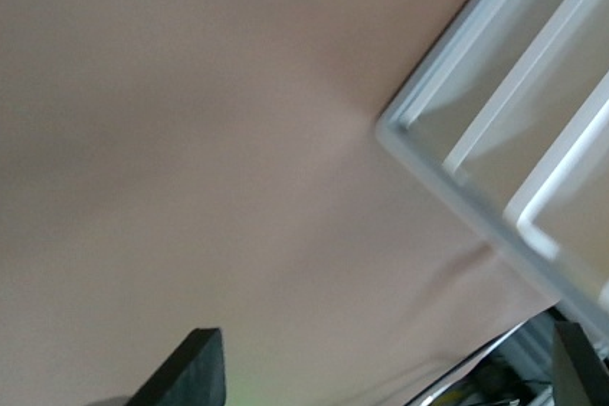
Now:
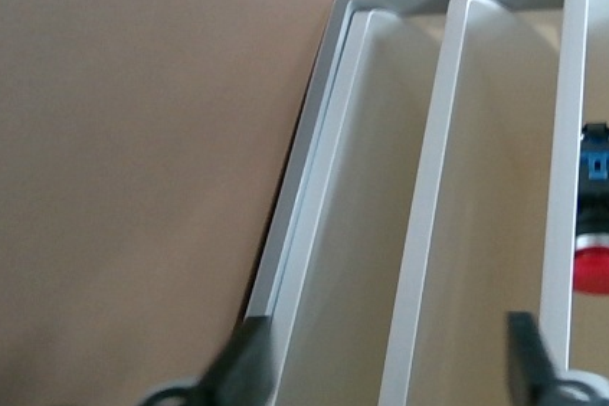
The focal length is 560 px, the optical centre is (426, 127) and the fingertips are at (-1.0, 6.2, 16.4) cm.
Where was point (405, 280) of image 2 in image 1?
[522, 59]
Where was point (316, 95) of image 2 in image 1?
out of view
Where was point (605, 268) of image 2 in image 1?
out of view
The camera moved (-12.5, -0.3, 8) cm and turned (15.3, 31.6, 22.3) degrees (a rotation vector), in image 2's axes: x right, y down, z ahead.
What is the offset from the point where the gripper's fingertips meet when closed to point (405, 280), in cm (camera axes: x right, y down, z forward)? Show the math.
Same point in image 1: (522, 59)
Lens distortion: small
Corrected for the turn = (522, 59) rotated by (-15.3, -31.6, -22.3) degrees = (202, 241)
Parallax in x = 202 - 405 = -203 px
Pixels from centre = 202 - 426 = -224 px
Depth = (focal length * move right - pixels from centre * move ahead) / parallax = (560 * (-12.5) - (-224) * 8) / (-203) = (-7000 - (-1792)) / (-203) = -5208 / (-203) = 25.7 cm
Right of the camera = (x - centre x) * depth / focal length = (405 - 426) * 25.7 / 560 = -1.0 cm
Down from the camera = (y - centre y) * depth / focal length = (280 - 127) * 25.7 / 560 = 7.0 cm
From the fingertips = (right, down, depth) - fingertips = (-1.0, 7.0, 25.7) - (-1.0, 6.2, 16.4) = (0.0, 0.8, 9.3) cm
Between the fingers? no
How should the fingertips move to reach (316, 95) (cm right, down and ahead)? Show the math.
Same point in image 1: out of view, so can't triangulate
Depth by eye ≈ 33.1 cm
Right of the camera = (x - centre x) * depth / focal length = (316 - 426) * 33.1 / 560 = -6.5 cm
Down from the camera = (y - centre y) * depth / focal length = (95 - 127) * 33.1 / 560 = -1.9 cm
From the fingertips = (right, down, depth) - fingertips = (-6.5, -1.9, 33.1) - (-1.0, 6.2, 16.4) = (-5.5, -8.1, 16.7) cm
Between the fingers? no
